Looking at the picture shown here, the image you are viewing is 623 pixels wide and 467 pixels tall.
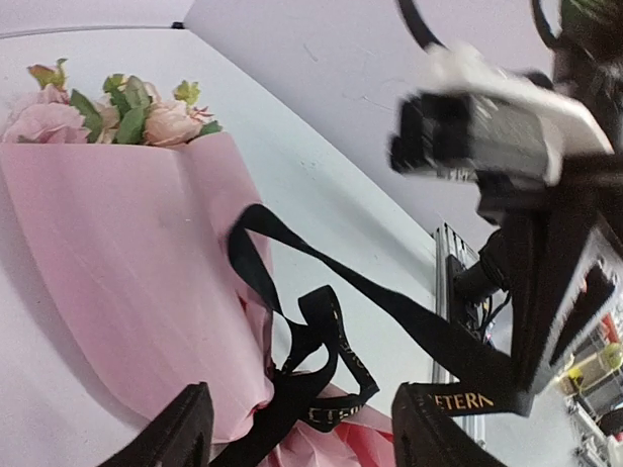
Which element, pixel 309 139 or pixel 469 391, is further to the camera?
pixel 309 139

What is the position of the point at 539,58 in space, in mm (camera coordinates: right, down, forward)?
(429, -325, 489)

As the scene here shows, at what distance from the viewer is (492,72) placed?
84 mm

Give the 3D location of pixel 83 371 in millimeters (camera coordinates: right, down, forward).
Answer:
(-140, 86, 169)

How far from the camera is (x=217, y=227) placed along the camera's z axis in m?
0.235

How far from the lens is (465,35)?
0.520 meters

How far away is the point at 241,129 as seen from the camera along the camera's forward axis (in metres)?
0.480

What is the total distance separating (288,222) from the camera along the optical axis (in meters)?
0.406

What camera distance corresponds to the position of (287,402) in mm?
187

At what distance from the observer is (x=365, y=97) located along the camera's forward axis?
632 millimetres

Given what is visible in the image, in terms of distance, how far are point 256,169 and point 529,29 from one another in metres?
0.558

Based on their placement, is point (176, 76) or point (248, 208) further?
point (176, 76)

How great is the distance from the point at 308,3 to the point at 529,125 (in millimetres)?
647

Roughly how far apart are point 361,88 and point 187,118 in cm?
45.7

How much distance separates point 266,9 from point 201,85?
263 millimetres

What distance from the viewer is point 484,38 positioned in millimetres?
510

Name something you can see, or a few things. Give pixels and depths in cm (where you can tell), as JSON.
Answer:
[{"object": "pink paper", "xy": [123, 262]}, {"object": "flowers", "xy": [113, 105], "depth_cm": 22.9}]

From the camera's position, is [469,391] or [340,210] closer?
[469,391]
